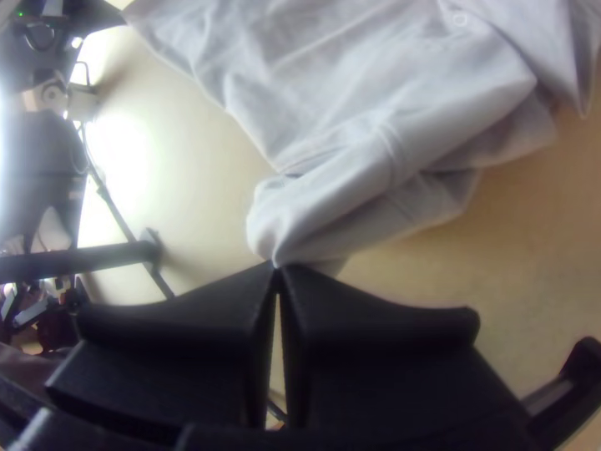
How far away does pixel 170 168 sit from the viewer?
29.3cm

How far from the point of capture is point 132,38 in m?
0.332

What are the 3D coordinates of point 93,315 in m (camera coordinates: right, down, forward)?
(-0.034, 0.016, 0.037)

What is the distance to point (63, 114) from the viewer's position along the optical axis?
0.355 m

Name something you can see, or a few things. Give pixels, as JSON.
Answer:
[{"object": "shirt", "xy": [347, 191]}]

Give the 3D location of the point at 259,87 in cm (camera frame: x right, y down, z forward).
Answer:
(-3.2, -10.9, 20.7)

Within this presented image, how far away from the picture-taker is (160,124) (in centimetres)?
29.8

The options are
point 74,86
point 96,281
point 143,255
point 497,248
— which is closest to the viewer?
point 497,248

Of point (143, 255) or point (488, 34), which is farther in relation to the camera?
point (143, 255)

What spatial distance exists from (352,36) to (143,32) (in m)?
0.281

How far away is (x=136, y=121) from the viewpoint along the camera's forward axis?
1.067 feet

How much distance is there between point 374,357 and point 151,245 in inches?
13.22

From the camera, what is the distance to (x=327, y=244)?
0.128 m

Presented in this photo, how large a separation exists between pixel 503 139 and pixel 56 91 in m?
0.588

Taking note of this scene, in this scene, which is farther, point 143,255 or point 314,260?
point 143,255

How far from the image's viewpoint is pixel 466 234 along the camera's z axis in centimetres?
16.8

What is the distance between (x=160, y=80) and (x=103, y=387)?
1.198ft

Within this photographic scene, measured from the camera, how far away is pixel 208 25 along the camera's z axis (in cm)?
21.5
